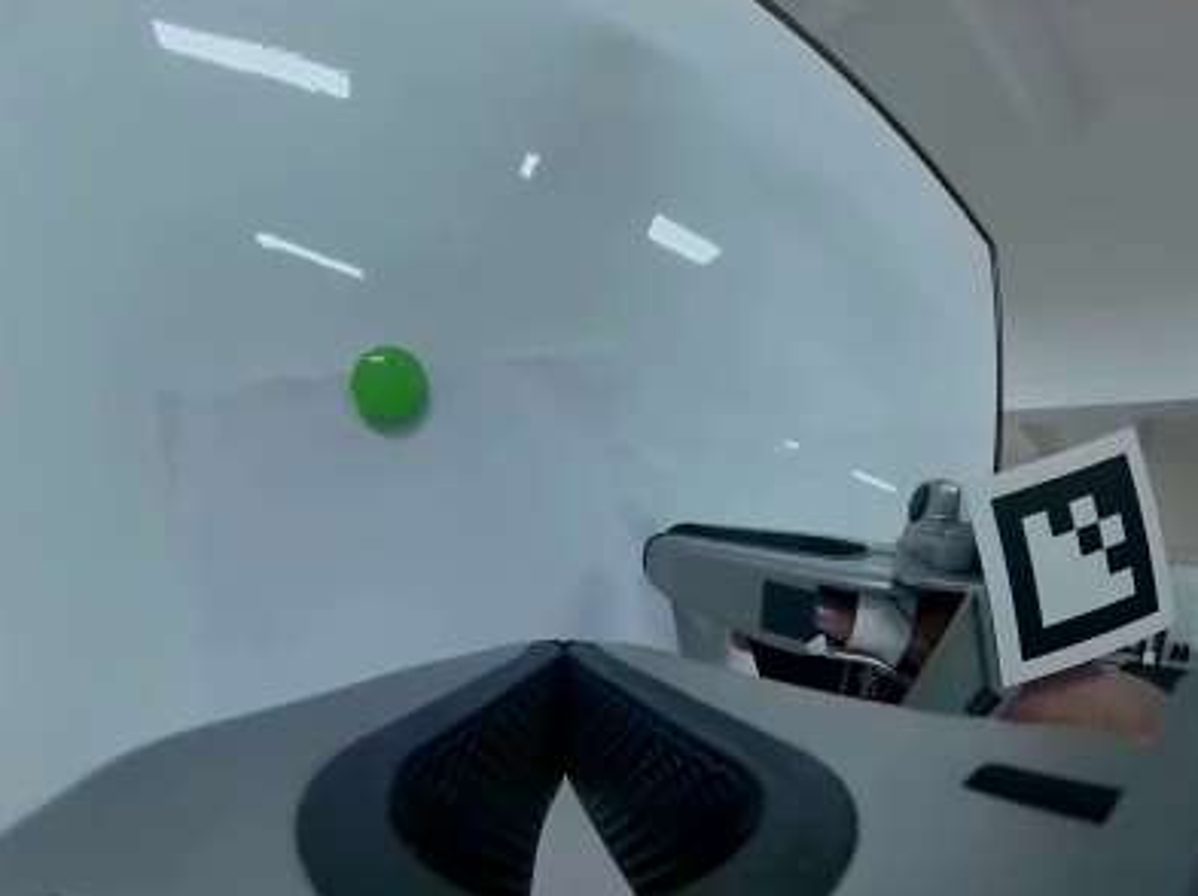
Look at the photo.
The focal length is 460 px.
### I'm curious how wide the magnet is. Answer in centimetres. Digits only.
3

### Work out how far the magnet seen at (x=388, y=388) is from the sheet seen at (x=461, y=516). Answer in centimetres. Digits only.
6

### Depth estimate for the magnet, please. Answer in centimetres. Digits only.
18

